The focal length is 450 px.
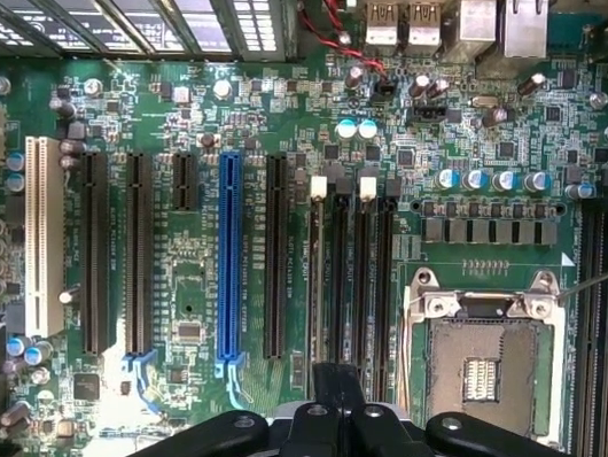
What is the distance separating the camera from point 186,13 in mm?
163

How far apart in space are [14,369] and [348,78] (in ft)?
0.635

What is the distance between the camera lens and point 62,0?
0.153m

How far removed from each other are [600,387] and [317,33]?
0.206m

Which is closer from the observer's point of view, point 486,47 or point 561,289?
point 486,47

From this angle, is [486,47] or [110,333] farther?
[110,333]

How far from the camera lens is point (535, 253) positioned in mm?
207

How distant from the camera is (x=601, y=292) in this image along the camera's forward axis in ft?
0.679

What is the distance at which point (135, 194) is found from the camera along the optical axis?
19.7cm

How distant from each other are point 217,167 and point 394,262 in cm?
9.1

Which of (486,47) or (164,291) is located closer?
(486,47)

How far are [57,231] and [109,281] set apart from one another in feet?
0.103

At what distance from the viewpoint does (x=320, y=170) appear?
0.206 m

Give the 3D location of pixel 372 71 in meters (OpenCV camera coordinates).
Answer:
(0.031, -0.070, 0.203)

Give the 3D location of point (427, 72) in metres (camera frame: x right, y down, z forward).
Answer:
(0.055, -0.070, 0.204)

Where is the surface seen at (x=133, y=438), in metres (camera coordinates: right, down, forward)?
(-0.080, 0.098, 0.206)

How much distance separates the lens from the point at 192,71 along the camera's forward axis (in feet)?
0.671

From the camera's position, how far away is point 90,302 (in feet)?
0.651

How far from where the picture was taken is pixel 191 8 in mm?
159

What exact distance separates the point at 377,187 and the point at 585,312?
0.110 meters

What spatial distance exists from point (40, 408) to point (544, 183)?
251mm
